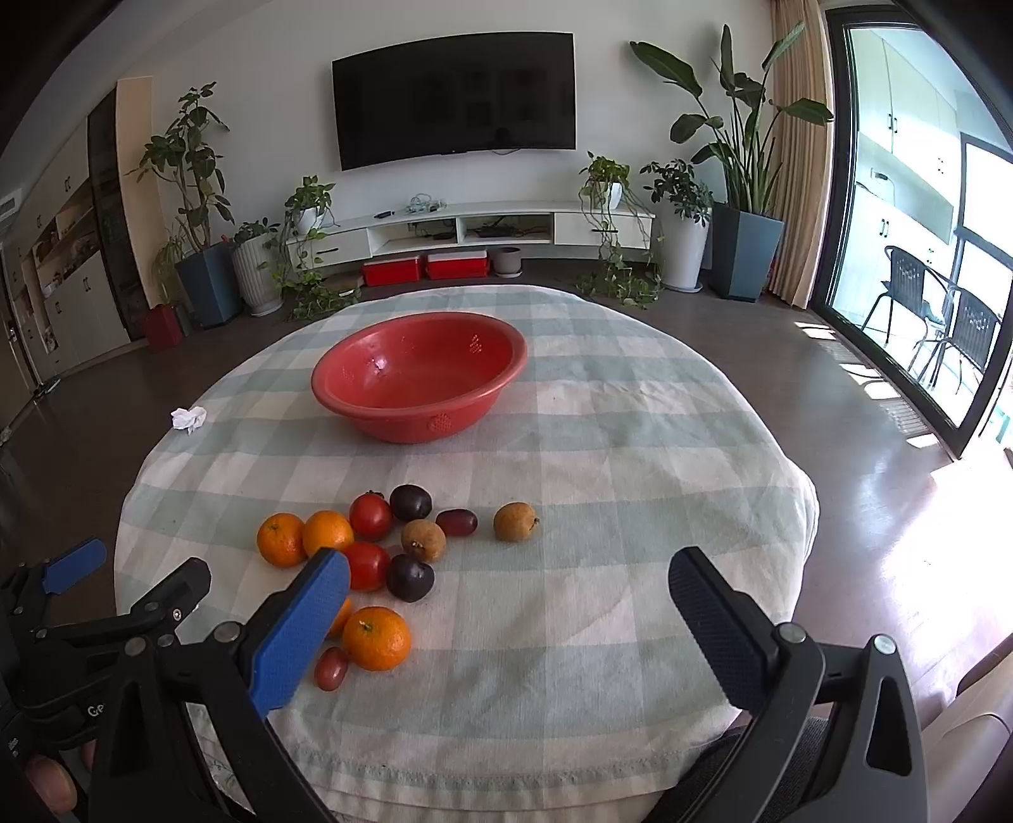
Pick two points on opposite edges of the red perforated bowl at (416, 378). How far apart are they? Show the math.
Actual span ~ 17.5 cm
Edge pixels: (317, 400), (526, 354)
Apparent span = sqrt((526 - 317)**2 + (400 - 354)**2) = 214 px
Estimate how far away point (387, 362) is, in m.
0.397
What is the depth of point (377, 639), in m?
0.172
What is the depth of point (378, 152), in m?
1.658
